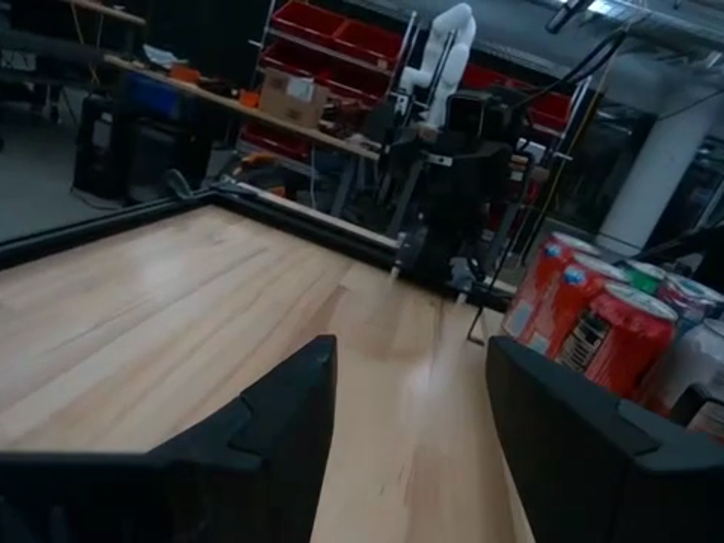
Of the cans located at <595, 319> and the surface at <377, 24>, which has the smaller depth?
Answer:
the cans located at <595, 319>
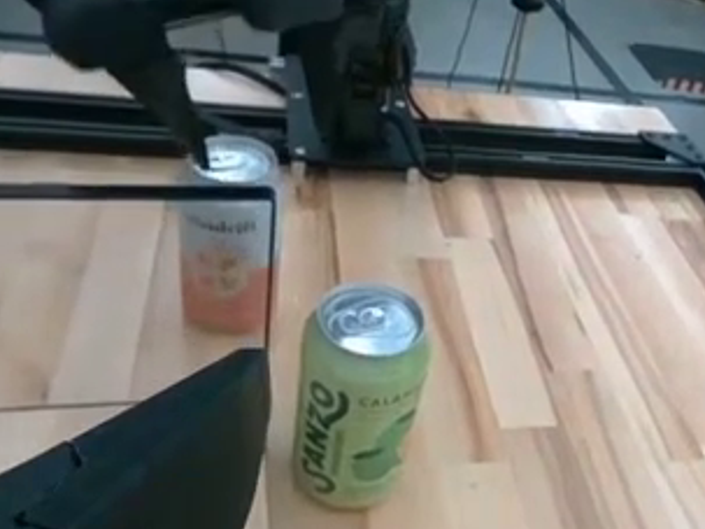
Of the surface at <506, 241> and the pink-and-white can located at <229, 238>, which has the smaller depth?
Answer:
the pink-and-white can located at <229, 238>
